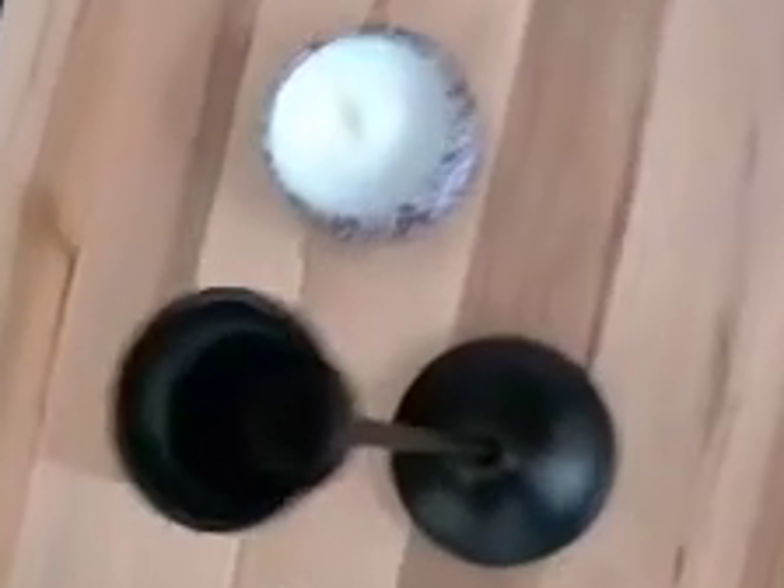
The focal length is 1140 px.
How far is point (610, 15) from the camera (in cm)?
34.2
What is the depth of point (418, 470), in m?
0.346
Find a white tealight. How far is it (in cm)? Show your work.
Pixel: (369, 127)
Opposite edges: (267, 133), (470, 133)
Apparent size = 470 - 267 = 203 px
Real size: about 6.0 cm
Depth = focal length * real size / apparent size = 1140 * 6.0 / 203 = 33.7 cm
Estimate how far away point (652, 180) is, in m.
0.338
